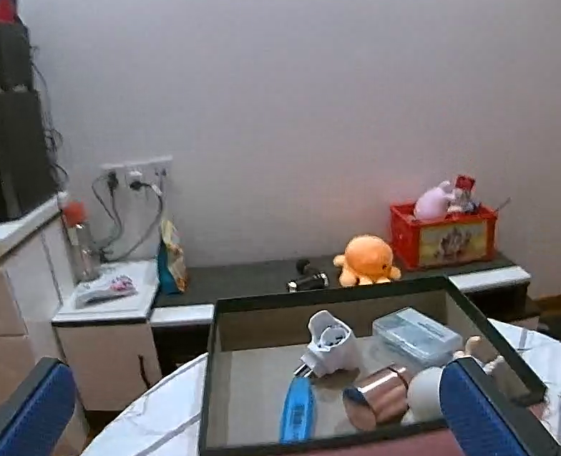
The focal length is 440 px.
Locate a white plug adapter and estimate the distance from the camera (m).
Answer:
[331, 341], 0.420 m

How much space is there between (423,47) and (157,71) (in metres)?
0.899

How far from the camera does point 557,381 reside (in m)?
0.365

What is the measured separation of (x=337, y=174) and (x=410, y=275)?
42.1 centimetres

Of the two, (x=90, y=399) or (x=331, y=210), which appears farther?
(x=331, y=210)

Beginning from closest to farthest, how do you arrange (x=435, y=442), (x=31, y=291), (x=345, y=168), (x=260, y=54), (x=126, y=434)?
(x=435, y=442) → (x=126, y=434) → (x=31, y=291) → (x=260, y=54) → (x=345, y=168)

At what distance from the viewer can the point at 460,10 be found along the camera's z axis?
4.408 feet

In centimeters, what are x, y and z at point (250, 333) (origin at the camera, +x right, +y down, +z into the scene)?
(-3.3, 12.0, 49.3)

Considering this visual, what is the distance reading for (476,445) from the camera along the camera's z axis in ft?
0.277

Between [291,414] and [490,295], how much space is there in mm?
1103

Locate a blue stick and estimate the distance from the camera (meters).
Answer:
[296, 409], 0.362 meters

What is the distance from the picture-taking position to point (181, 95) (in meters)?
1.354

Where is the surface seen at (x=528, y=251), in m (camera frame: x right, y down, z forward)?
(1.045, 0.095, 1.644)

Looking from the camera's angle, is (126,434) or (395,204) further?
(395,204)

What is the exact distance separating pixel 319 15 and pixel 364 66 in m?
0.224

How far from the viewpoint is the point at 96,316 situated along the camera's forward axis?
1.149 metres

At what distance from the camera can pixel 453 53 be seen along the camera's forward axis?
1.389 m

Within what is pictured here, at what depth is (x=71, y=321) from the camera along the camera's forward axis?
1136mm

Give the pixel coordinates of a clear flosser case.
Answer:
(413, 336)

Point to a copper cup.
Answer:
[375,396]

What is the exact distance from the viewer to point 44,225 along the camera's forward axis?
118.2cm
